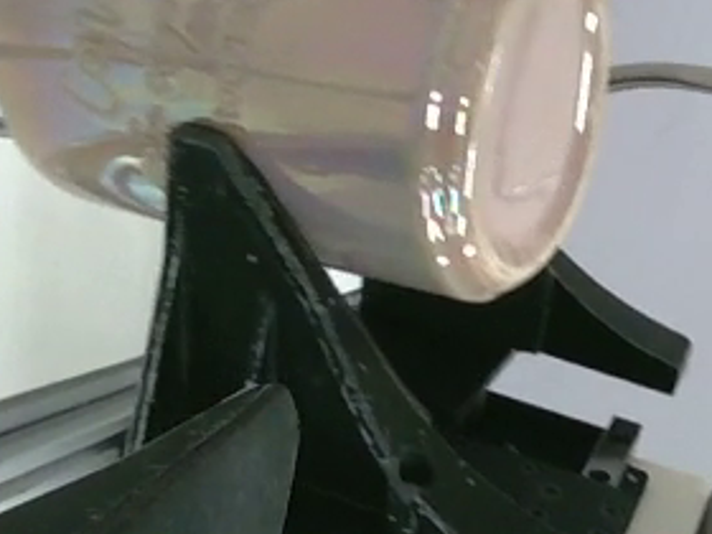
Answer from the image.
- Can you tell if the point at (481, 527) is more than 43 cm away from the camera?
= No
- Looking at this photo, would you say the point at (158, 415) is nearer to the camera than the point at (555, 446)?
= Yes
- How far is the point at (349, 217) from where the picture was taken, in cm? Digits only.
= 19.8
- Which of the point at (296, 375) and the point at (13, 219) is the camera farther from?
= point at (13, 219)
- Looking at this photo, what's the depth of the point at (72, 138), in cm? Digits only.
= 23.2
